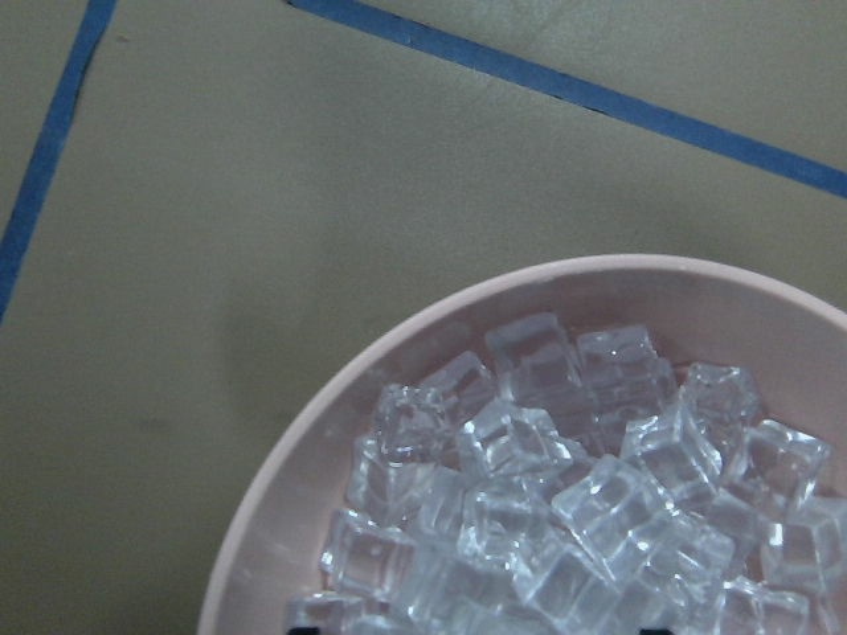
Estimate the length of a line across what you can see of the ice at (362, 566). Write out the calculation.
Actual size: about 2.2 cm
Opposite edges: (354, 593), (376, 525)
Apparent size = sqrt((376 - 354)^2 + (593 - 525)^2) = 71 px
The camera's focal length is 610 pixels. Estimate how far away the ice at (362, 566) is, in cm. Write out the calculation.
Distance from the camera = focal length * actual size / apparent size = 610 * 2.2 / 71 = 18.9 cm
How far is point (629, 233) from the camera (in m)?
0.24
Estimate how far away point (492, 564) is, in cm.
17.4
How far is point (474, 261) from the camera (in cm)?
23.7
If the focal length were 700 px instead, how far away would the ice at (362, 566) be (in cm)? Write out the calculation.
Distance from the camera = focal length * actual size / apparent size = 700 * 2.2 / 71 = 21.7 cm
